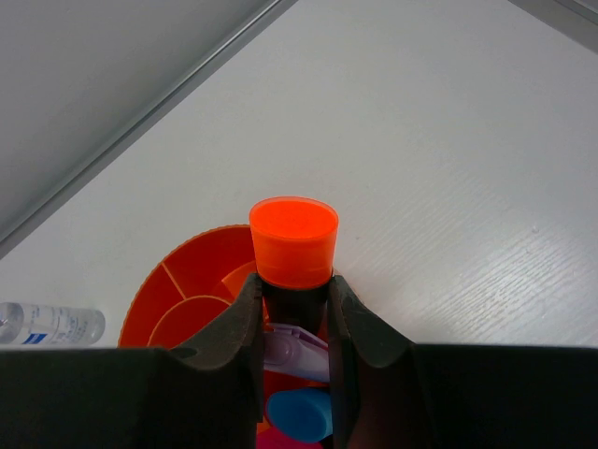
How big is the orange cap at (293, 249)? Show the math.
Physical size ≈ 3.4 cm
Edges: (293, 196), (293, 288)
Apparent size = 288 - 196 = 92 px
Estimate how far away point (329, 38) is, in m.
0.354
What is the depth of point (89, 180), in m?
0.418
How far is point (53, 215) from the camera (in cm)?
41.3
